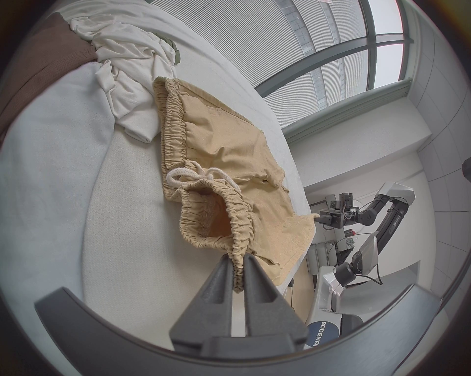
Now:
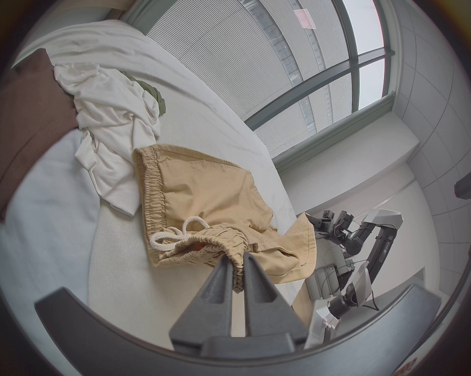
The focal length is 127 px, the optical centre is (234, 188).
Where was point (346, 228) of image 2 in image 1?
moved
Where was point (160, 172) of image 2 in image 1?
[181, 102]
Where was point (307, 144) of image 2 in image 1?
[318, 116]
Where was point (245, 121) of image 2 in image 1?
[254, 88]
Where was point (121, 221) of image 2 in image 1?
[135, 147]
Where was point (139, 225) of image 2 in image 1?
[156, 154]
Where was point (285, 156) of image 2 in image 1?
[294, 127]
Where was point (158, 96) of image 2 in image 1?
[174, 46]
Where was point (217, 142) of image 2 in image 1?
[231, 98]
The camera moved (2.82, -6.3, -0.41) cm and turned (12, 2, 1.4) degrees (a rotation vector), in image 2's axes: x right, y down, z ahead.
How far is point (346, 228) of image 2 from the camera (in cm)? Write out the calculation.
In image 1: it moved, so can't triangulate
Depth by eye ≈ 32.9 cm
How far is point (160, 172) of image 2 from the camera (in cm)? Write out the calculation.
In image 1: (181, 102)
Lens distortion: too large to triangulate
Depth by eye ≈ 17.3 cm
